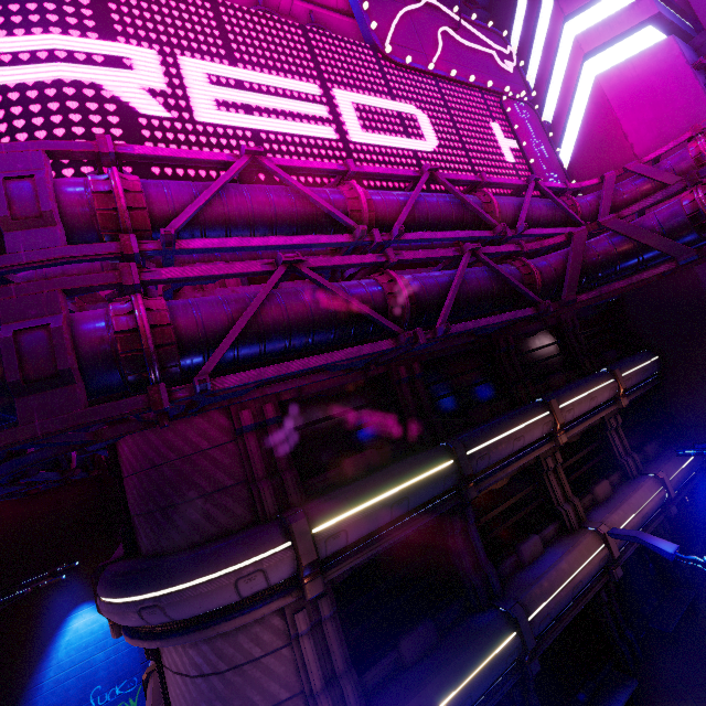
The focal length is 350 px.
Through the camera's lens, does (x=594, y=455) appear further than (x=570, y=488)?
Yes

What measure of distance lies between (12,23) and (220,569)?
12.6m

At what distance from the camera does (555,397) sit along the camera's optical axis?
13.3m

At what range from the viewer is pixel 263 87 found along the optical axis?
32.9 feet

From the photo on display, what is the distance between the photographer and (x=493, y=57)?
56.9 feet

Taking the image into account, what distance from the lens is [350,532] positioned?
8.29 m

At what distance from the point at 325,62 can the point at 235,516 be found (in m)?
13.9

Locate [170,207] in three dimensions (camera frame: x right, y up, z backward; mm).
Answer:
(-3350, 2661, -6477)

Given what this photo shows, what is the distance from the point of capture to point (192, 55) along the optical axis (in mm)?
9250

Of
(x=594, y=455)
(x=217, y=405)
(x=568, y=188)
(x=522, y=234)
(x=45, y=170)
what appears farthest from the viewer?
(x=594, y=455)

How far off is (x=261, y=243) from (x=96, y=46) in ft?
21.5

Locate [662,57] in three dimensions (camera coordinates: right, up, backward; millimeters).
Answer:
(14778, 14093, -16859)

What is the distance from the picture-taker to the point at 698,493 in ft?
57.1

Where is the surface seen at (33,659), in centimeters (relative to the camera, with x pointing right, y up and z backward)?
(-1357, -1301, -1500)

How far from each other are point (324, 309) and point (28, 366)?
447cm

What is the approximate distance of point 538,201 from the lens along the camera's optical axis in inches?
502

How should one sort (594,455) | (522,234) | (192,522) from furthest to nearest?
(594,455) > (522,234) > (192,522)

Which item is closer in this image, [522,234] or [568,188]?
[522,234]

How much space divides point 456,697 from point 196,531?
23.6 feet

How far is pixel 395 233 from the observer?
8422mm

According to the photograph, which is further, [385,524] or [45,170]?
[385,524]

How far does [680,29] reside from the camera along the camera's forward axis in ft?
60.4

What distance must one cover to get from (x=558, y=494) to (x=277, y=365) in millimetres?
12247
